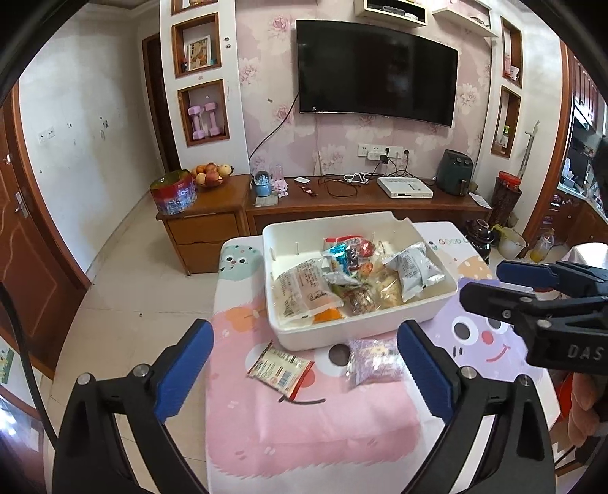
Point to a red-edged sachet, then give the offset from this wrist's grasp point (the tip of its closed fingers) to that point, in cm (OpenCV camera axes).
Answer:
(279, 368), offset (-3.3, 13.0, 19.1)

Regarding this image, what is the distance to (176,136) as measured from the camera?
1140mm

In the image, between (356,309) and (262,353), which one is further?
(356,309)

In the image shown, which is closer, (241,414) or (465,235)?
(241,414)

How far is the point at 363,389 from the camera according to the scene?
302 millimetres

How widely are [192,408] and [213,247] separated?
85.5 cm

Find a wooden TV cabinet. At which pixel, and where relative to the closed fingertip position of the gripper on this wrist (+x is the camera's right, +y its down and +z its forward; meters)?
[361, 205], offset (0.333, -0.325, 1.130)

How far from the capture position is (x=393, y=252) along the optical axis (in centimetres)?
51.8

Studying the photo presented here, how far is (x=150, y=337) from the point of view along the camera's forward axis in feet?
3.44

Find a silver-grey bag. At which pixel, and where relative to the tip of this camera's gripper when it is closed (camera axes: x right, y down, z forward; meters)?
(414, 268), offset (0.189, -0.017, 0.230)

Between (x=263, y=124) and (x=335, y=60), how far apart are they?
60.3 centimetres

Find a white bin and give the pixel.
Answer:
(365, 330)

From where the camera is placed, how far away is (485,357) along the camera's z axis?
0.30 metres

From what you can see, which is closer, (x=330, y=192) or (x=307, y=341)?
(x=307, y=341)

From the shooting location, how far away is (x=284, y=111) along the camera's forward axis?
1.22 metres

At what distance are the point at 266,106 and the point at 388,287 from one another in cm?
130.7

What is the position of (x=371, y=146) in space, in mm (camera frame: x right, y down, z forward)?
(468, -746, 1396)

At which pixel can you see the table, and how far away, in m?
[304, 437], 0.253 m

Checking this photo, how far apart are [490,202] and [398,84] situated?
46.99 inches

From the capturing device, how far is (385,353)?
0.30 metres

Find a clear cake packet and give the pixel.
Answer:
(304, 289)

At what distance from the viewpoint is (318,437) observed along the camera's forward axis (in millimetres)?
252

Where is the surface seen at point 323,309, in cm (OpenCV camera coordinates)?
(3.5, 8.2, 36.4)
